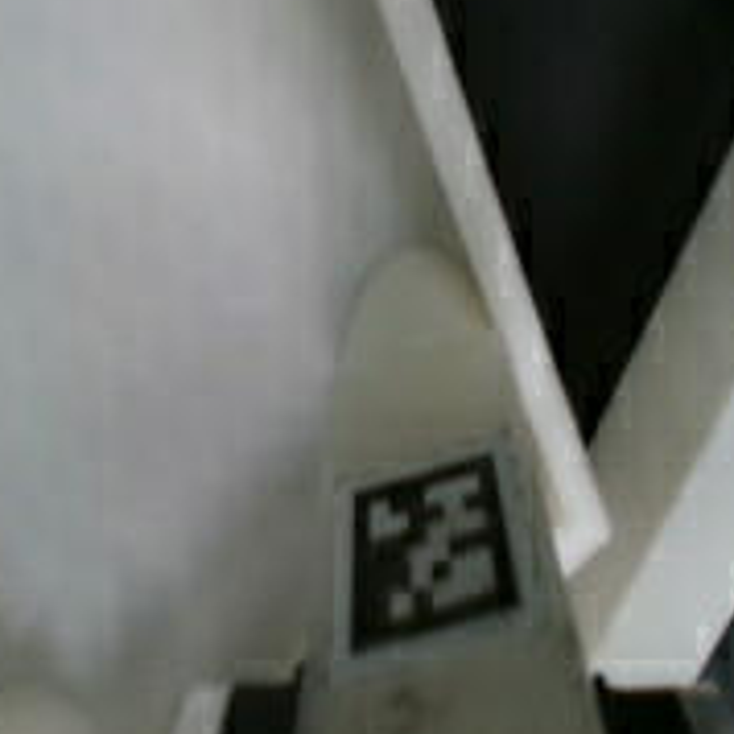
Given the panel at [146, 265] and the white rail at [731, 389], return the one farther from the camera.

the panel

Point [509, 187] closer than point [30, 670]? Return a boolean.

true

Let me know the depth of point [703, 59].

4.9 inches

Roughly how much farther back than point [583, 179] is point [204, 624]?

1.3 inches

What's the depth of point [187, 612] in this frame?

6.4 inches

